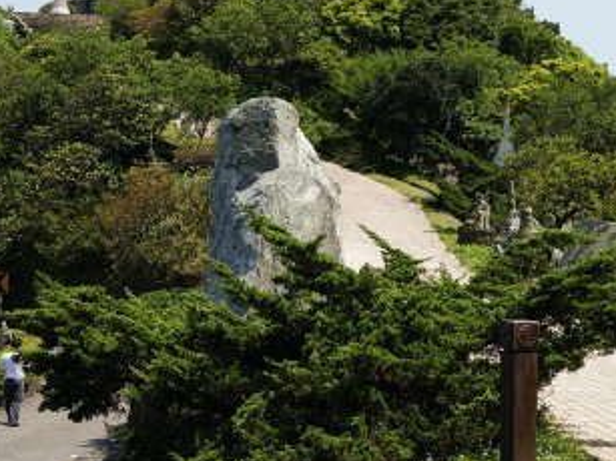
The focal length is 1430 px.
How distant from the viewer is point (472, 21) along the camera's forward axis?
5715 cm

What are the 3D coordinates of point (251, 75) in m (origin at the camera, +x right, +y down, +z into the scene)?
(-1.98, -5.47, 50.03)

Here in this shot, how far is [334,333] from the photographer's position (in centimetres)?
905

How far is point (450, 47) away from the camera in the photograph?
2062 inches

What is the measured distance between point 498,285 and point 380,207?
30.6m

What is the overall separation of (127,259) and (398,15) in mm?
25511

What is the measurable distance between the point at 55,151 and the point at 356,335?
102 ft

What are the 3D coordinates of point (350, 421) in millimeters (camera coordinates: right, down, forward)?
(245, 1111, 8346)

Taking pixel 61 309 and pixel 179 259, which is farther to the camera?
pixel 179 259

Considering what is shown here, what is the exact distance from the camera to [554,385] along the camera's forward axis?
13925 millimetres

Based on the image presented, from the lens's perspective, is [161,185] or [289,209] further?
[161,185]

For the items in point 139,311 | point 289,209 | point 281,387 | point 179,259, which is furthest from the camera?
point 179,259

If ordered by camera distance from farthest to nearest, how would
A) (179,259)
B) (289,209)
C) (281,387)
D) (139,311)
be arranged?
(179,259)
(289,209)
(139,311)
(281,387)

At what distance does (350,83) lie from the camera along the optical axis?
165ft

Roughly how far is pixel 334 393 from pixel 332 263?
3.15ft

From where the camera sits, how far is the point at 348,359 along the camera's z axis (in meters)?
8.42

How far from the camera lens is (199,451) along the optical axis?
8655mm

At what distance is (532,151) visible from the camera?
3830 centimetres

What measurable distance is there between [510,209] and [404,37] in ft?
68.6

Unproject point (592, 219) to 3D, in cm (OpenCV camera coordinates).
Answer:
(592, -23, 2955)

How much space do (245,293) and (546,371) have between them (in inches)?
83.3

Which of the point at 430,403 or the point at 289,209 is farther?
the point at 289,209

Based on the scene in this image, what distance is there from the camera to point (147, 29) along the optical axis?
5508cm
